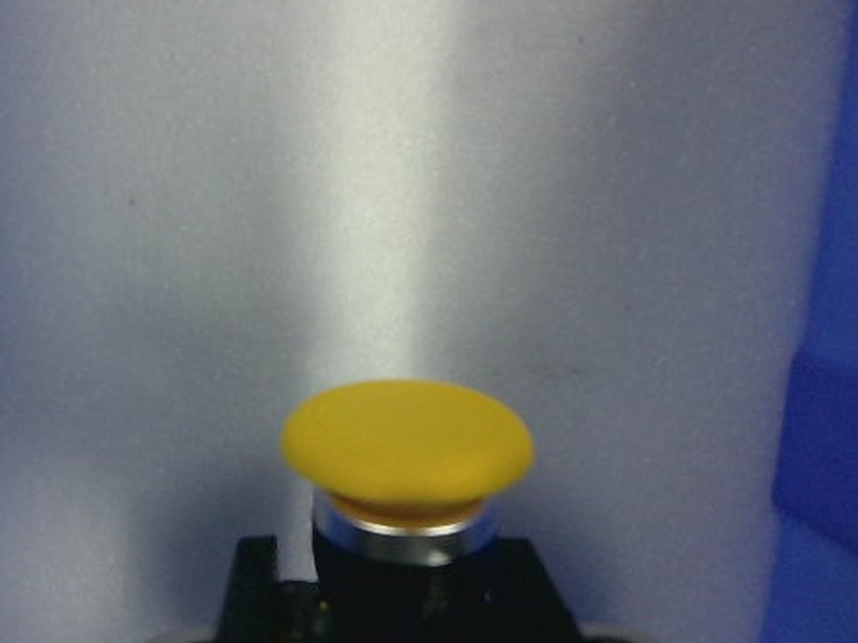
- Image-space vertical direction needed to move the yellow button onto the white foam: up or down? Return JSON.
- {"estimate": "up"}
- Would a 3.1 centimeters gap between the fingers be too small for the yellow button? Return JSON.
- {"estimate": true}
